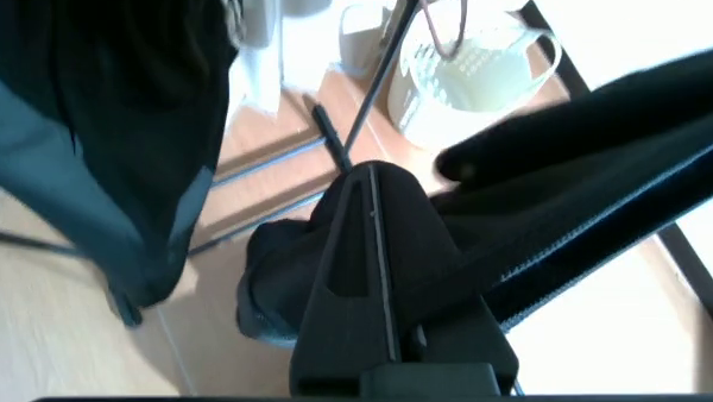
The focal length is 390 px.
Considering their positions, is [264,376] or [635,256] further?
[635,256]

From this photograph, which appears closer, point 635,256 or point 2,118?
point 2,118

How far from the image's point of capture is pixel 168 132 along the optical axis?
36.8 cm

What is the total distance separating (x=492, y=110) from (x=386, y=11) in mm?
472

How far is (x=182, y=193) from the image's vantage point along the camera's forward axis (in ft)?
1.324

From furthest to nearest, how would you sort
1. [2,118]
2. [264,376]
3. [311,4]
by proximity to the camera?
[264,376]
[311,4]
[2,118]

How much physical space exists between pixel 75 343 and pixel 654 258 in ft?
6.251

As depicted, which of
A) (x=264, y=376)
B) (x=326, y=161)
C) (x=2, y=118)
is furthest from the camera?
(x=326, y=161)

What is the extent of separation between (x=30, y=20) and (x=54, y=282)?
1.108 m

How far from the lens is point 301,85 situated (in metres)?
1.283

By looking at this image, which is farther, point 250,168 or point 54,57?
point 250,168

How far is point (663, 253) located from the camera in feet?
4.749

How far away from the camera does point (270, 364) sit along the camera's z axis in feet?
3.597

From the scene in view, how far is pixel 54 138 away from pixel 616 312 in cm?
161.5

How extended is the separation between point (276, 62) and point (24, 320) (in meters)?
0.960

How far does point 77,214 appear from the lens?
27.7 cm

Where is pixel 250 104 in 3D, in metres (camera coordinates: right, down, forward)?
(-0.345, -0.314, 1.243)

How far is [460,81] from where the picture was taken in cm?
140.2

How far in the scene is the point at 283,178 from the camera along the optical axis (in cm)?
122.9

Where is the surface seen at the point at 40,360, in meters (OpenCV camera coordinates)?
(-0.820, 0.416, 0.984)

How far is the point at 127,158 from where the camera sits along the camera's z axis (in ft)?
1.046

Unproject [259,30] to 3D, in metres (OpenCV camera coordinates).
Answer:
(-0.220, -0.388, 0.867)

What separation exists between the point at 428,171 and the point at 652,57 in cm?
80.5
